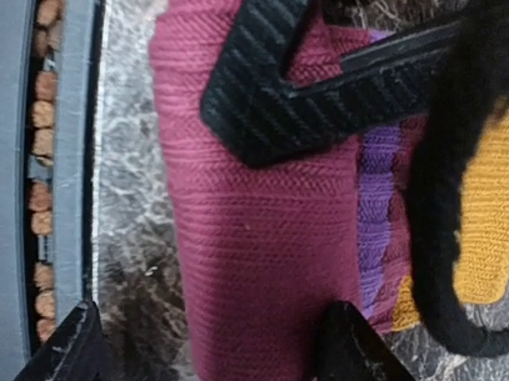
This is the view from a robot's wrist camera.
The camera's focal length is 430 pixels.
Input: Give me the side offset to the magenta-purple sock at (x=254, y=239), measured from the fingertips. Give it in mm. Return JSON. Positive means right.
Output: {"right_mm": 7}
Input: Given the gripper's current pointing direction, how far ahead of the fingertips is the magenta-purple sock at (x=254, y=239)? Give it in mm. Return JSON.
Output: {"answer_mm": 11}
